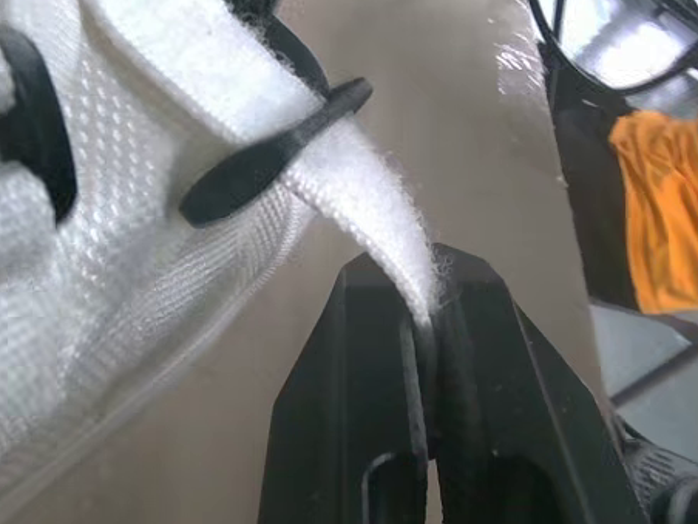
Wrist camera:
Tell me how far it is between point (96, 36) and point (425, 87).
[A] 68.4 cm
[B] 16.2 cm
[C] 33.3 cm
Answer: [B]
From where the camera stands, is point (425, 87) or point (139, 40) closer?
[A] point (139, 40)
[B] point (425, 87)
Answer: [A]
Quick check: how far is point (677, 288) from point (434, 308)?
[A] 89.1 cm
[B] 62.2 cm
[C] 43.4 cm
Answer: [A]
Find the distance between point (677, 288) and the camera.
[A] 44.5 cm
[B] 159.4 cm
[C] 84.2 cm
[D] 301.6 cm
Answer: [C]
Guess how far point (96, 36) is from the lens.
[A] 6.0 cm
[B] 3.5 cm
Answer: [A]
